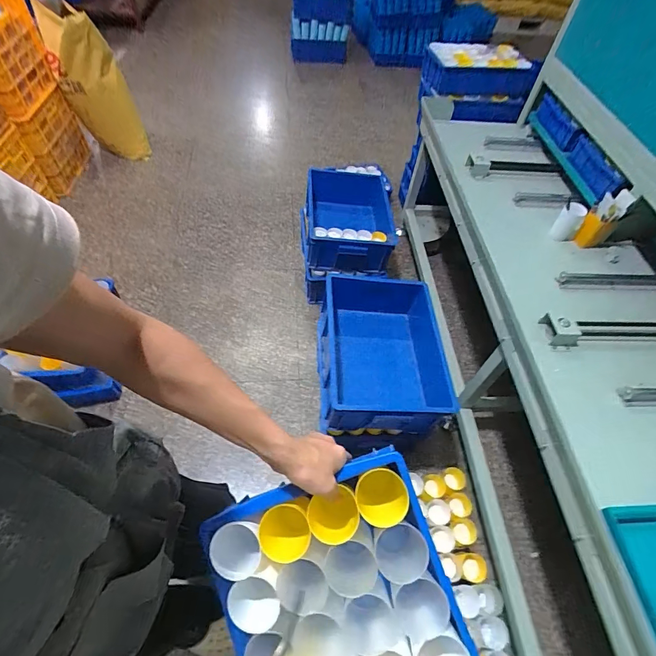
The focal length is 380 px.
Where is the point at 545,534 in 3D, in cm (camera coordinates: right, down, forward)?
(66.9, 63.5, 116.4)

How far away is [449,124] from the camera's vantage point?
1539 mm

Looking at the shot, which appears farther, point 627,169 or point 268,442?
point 627,169

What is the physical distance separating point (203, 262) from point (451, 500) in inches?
55.13

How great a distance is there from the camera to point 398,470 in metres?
0.462

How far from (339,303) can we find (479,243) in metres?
0.488

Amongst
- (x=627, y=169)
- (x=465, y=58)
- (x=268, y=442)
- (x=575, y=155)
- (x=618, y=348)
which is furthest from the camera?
(x=465, y=58)

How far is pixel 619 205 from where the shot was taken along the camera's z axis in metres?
1.067

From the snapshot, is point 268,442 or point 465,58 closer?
point 268,442

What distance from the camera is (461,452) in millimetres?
1312

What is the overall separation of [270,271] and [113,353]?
142.4 centimetres

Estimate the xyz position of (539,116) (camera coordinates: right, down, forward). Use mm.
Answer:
(806, -808, 1445)

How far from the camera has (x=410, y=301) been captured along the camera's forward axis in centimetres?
129.5

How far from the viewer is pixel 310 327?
1.557 metres

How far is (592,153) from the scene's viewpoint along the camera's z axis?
4.086 ft

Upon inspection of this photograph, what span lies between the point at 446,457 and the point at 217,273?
4.011 feet

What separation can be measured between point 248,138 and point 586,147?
169.4cm

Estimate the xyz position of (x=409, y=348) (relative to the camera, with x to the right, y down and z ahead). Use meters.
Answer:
(0.274, 0.068, 1.278)

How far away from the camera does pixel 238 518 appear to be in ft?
1.556

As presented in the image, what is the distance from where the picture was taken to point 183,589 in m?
1.026

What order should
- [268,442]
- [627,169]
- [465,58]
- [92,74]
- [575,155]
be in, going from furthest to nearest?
[92,74] > [465,58] > [575,155] > [627,169] > [268,442]

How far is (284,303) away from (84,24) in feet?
5.361

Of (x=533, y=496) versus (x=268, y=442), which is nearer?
(x=268, y=442)
